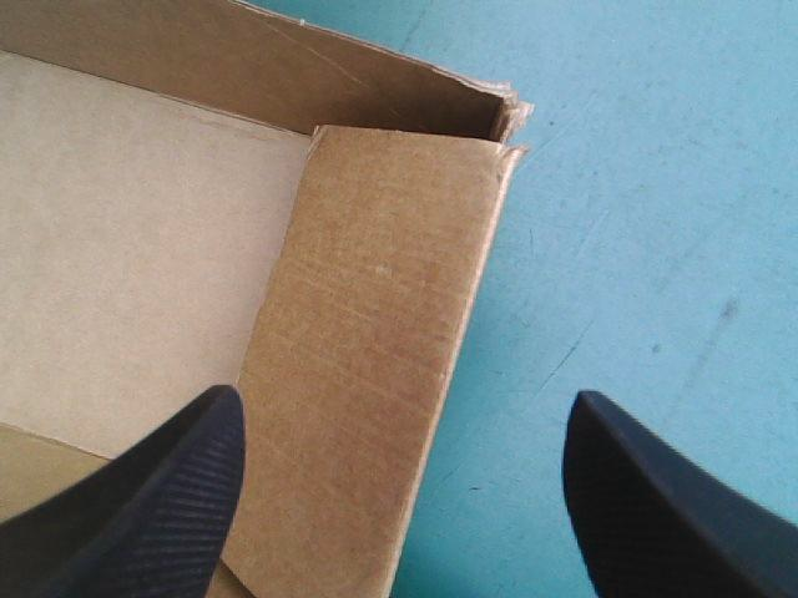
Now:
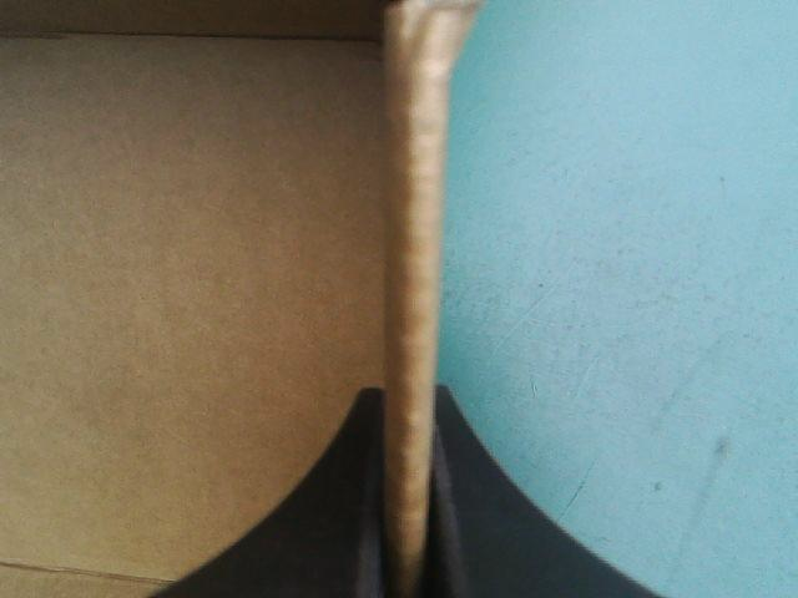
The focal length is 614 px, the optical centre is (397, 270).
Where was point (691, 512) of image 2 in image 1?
[687, 375]
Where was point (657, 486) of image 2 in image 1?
[656, 348]
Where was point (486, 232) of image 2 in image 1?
[492, 53]
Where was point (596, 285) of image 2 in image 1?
[616, 126]
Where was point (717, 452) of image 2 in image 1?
[723, 315]
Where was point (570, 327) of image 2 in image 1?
[580, 174]
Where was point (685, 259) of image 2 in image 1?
[721, 98]
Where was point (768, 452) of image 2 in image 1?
[776, 316]
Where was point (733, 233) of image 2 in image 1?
[780, 68]
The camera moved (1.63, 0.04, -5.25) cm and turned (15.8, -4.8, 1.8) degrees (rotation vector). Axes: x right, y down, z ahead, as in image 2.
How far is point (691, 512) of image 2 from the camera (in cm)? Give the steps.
Same point in image 1: (687, 375)
Lens distortion: small
Without the rotation = (687, 375) rotated by (-15.8, 4.8, -1.8) degrees = (790, 561)
Shift in x = 790 - 691 = 99 px
Pixels from centre = 790 - 397 = 393 px
Depth = (focal length · move right - pixels from centre · move ahead) / shift = (614 · 1.63 - 393 · (-5.25)) / 99 = (1000.82 - (-2063.25)) / 99 = 3064.07 / 99 = 31.0 cm
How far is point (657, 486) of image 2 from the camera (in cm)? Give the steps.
Same point in image 1: (656, 348)
Lens distortion: small
Without the rotation = (656, 348) rotated by (-15.8, 4.8, -1.8) degrees = (748, 528)
Shift in x = 748 - 657 = 91 px
Pixels from centre = 748 - 397 = 351 px
Depth = (focal length · move right - pixels from centre · move ahead) / shift = (614 · 1.63 - 351 · (-5.25)) / 91 = (1000.82 - (-1842.75)) / 91 = 2843.57 / 91 = 31.2 cm
